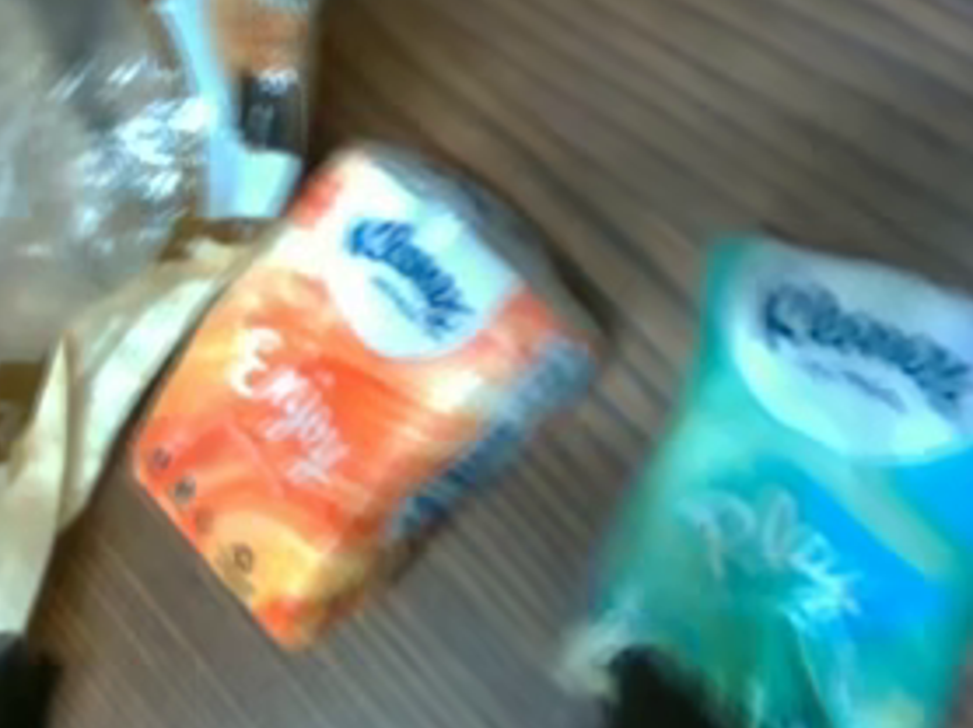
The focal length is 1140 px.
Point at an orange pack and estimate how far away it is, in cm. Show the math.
Position in the image: (348, 390)
Edges: (187, 540), (516, 211)
Apparent span = √((516 − 187)² + (540 − 211)²) = 465 px
True span ≈ 8.0 cm
Depth = focal length × true span / apparent span = 1140 × 8.0 / 465 = 19.6 cm
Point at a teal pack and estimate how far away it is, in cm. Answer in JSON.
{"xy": [838, 516], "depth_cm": 15.2}
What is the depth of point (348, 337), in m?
0.187
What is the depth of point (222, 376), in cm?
19.7
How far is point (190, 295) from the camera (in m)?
0.217
